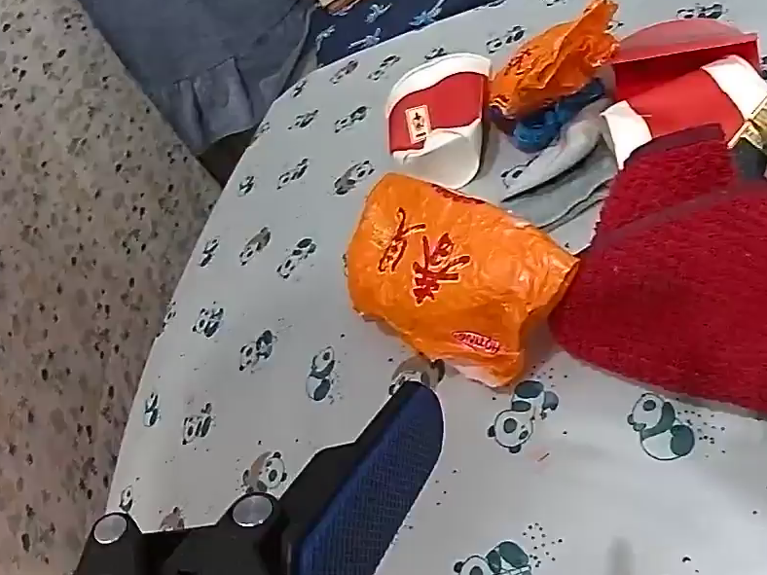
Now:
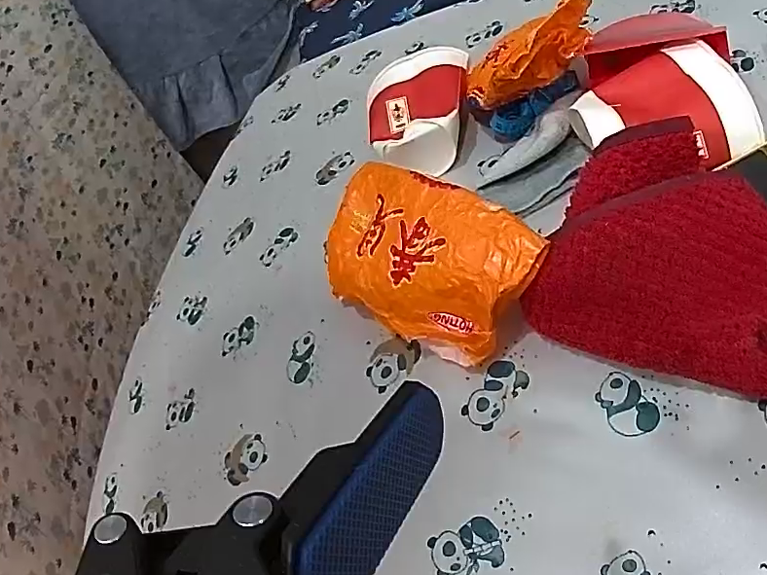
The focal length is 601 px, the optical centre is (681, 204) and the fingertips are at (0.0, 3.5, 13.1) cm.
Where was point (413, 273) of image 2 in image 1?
[437, 291]
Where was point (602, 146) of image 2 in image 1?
[632, 158]
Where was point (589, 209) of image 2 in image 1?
[619, 226]
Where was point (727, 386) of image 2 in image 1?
[764, 410]
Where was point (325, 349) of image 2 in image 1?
[345, 365]
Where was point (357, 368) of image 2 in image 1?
[378, 385]
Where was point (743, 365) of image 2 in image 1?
out of view
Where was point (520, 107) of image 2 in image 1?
[545, 116]
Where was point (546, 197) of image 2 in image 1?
[573, 209]
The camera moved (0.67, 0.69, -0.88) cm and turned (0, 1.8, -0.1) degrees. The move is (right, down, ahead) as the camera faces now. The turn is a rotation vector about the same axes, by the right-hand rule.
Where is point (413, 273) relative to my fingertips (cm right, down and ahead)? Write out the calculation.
In image 1: (437, 291)
Lens distortion: large, but it mostly cancels out here
Corrected for the turn = (437, 291) rotated by (0, -1.8, 0.1) degrees = (415, 292)
Disparity in y = 292 - 273 = 19 px
Pixels from centre = 292 - 204 = 88 px
Depth = (focal length * move down - pixels from centre * move ahead) / disparity = (601 * 0.69 - 88 * (-0.88)) / 19 = (414.69 - (-77.44)) / 19 = 492.13 / 19 = 25.9 cm
Right of the camera ≈ -12.5 cm
Down from the camera ≈ 3.2 cm
Offset = (right, down, depth) - fingertips = (-12.5, 3.2, 25.9) - (0.0, 3.5, 13.1) = (-12.5, -0.3, 12.8) cm
Between the fingers? no
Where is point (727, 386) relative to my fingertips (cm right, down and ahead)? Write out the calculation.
In image 1: (764, 410)
Lens distortion: too large to triangulate
Estimated depth ≈ 22.9 cm
Right of the camera ≈ 1.8 cm
Down from the camera ≈ 7.2 cm
Offset = (right, down, depth) - fingertips = (1.8, 7.2, 22.9) - (0.0, 3.5, 13.1) = (1.8, 3.7, 9.8) cm
Between the fingers? no
